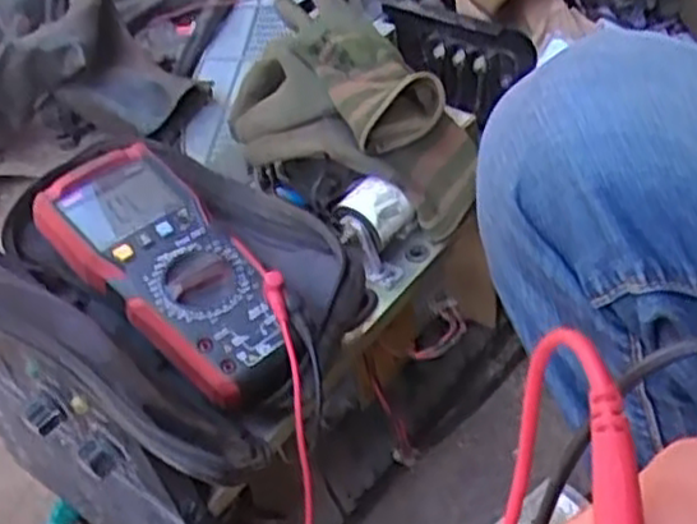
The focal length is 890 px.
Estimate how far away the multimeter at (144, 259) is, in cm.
54.9
